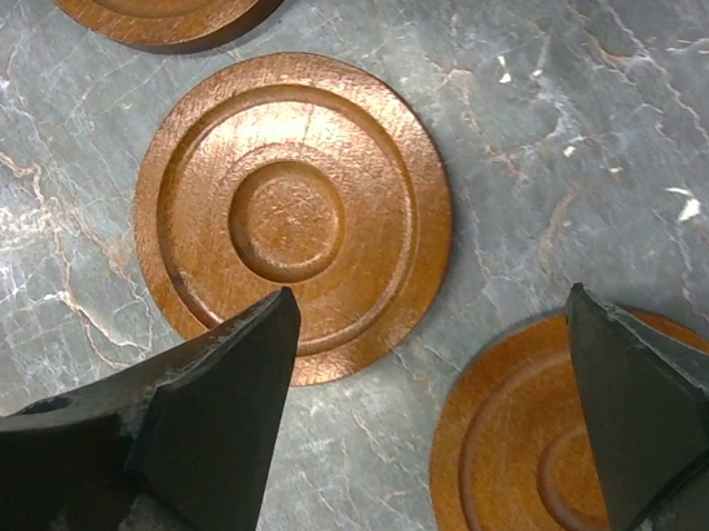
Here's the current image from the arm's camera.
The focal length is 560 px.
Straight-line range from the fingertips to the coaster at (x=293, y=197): 6.8cm.
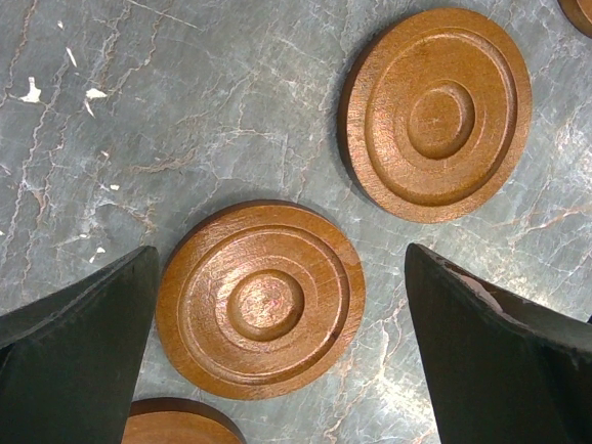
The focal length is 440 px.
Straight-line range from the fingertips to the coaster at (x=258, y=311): 9.2cm.
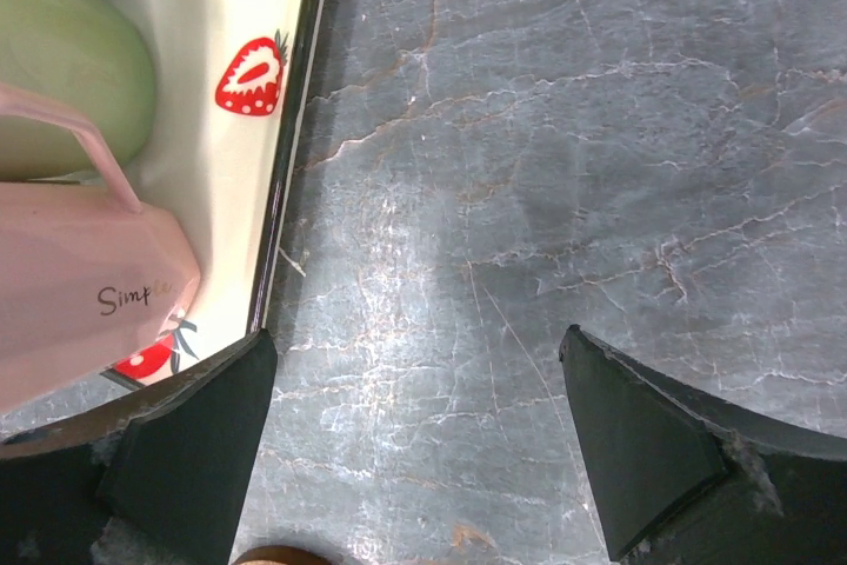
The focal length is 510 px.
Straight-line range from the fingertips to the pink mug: 12.0cm.
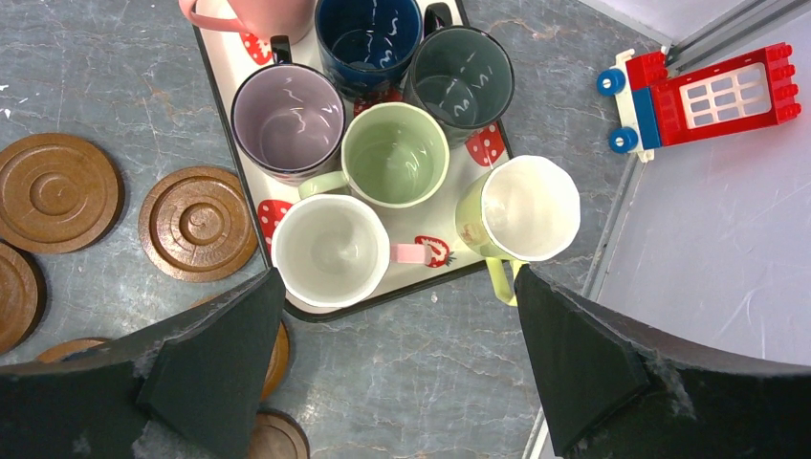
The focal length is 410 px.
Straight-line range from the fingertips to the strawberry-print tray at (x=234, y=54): 36.0cm.
